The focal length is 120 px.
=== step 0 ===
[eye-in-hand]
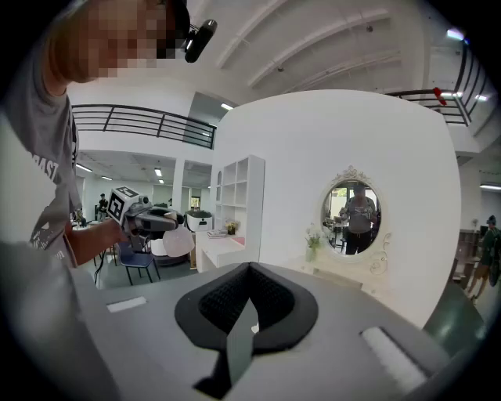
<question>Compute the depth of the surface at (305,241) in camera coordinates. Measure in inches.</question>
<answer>41.8</answer>
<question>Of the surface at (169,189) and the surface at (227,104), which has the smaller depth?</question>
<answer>surface at (227,104)</answer>
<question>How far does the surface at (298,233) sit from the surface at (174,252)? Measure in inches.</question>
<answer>44.3</answer>
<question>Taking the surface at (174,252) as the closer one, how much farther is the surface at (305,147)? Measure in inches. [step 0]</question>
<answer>34.1</answer>
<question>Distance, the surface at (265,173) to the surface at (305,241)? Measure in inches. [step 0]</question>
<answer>38.7</answer>
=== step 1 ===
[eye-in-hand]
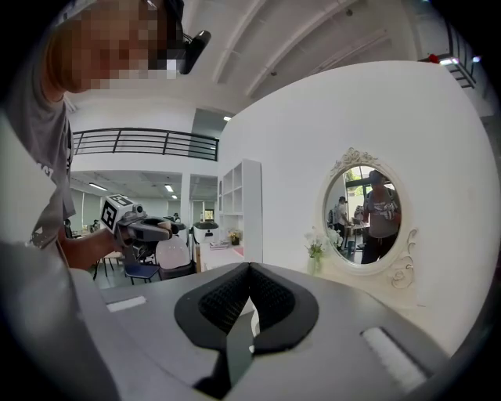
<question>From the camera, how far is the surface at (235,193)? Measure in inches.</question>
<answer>61.8</answer>
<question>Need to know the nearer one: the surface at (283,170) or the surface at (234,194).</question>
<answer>surface at (283,170)</answer>
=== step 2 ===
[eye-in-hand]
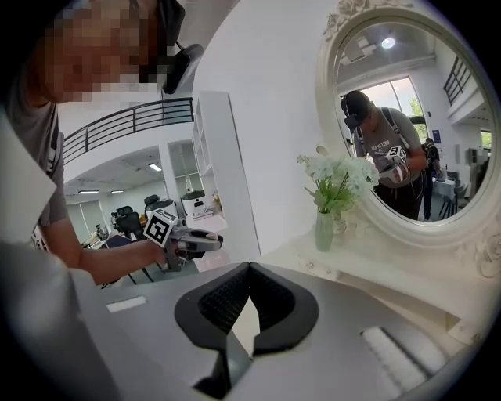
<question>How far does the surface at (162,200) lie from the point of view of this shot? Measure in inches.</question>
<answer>75.1</answer>
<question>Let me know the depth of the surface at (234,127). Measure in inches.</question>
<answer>35.6</answer>
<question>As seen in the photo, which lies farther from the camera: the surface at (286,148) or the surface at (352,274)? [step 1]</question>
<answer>surface at (286,148)</answer>
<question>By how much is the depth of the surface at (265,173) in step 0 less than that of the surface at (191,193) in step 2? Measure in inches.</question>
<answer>21.0</answer>
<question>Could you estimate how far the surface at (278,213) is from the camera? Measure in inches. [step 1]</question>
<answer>46.8</answer>
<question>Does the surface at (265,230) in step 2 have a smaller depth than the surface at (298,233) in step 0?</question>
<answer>yes</answer>
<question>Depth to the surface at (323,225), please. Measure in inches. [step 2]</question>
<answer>11.8</answer>
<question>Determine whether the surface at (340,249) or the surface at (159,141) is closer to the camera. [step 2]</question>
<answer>surface at (340,249)</answer>
